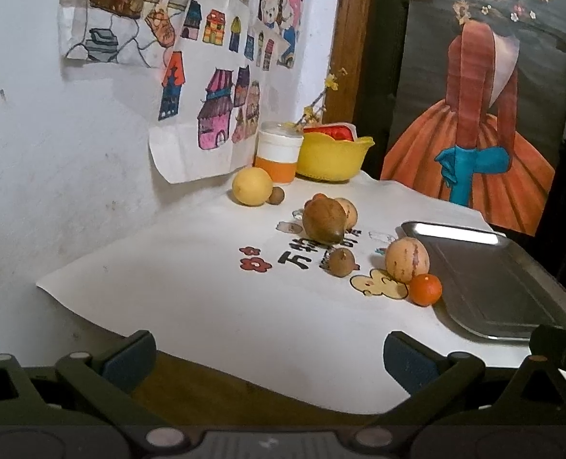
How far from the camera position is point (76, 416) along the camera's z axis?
0.06 m

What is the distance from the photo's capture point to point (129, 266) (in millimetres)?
294

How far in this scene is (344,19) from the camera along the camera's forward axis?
78.0 cm

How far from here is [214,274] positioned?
0.31m

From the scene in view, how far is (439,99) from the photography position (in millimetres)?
977

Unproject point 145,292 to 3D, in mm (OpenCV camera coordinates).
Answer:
(-107, 49, 263)

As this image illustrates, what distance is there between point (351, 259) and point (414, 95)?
0.85m

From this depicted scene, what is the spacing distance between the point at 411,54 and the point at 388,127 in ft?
0.82

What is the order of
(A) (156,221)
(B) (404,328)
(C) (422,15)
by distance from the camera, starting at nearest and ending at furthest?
1. (B) (404,328)
2. (A) (156,221)
3. (C) (422,15)

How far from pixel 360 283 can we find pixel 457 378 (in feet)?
0.87

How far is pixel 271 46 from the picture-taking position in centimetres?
61.1

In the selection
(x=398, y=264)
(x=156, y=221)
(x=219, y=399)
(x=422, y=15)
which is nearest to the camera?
(x=219, y=399)

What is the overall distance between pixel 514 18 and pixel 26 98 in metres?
1.27

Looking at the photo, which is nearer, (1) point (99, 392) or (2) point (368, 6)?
(1) point (99, 392)

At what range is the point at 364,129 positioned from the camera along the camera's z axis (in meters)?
1.07

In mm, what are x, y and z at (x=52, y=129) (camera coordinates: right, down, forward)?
(-180, -81, 230)

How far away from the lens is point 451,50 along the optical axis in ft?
3.00

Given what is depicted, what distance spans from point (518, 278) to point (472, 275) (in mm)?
81

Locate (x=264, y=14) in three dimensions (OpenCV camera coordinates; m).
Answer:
(-0.029, -0.380, 0.546)

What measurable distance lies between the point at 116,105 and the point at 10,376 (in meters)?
0.29

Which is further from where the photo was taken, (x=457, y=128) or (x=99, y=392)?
(x=457, y=128)

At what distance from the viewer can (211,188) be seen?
52.1cm

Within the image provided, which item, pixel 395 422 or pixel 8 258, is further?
pixel 8 258
